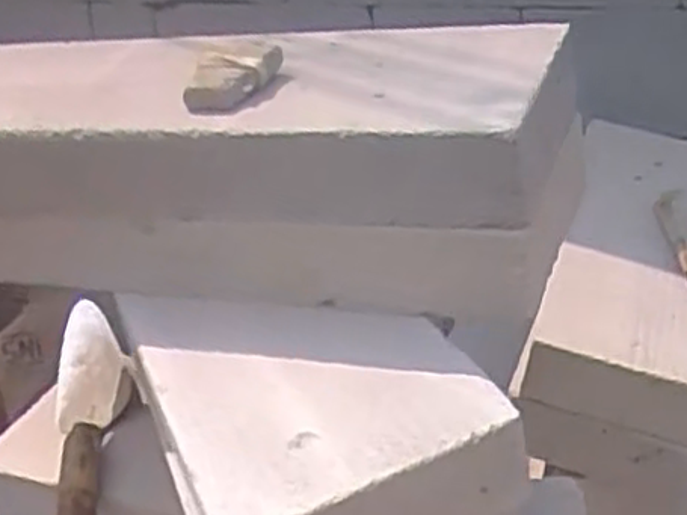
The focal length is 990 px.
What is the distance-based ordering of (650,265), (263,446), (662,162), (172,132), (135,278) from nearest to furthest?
1. (263,446)
2. (172,132)
3. (135,278)
4. (650,265)
5. (662,162)

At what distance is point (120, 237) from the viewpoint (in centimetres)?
77.4

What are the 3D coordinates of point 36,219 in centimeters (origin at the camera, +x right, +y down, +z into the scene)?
(-24.2, -3.0, 79.7)

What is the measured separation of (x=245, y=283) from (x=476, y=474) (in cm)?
24.4

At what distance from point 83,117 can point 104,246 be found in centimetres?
10.6

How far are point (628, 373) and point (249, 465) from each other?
446 millimetres

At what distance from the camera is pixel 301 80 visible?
0.721 metres

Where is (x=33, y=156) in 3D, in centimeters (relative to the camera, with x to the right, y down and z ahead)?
(-23.2, -7.6, 75.4)

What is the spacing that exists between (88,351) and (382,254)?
1.538ft

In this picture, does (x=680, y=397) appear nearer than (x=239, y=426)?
No

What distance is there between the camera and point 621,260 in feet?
3.460

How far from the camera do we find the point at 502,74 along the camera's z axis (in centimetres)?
66.7

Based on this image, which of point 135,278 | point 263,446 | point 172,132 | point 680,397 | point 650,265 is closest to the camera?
point 263,446

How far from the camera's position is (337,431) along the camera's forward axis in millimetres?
613

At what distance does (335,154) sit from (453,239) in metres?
0.097

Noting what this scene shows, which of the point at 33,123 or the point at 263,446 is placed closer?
the point at 263,446

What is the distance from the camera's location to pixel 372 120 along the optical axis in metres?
0.645

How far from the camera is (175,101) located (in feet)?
2.349

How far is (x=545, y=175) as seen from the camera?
611mm

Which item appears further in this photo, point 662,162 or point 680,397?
point 662,162

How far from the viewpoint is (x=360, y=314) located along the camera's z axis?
73.0cm

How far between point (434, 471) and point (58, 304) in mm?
1092

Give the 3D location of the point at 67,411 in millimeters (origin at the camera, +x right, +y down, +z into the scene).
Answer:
(-278, 155, 1024)
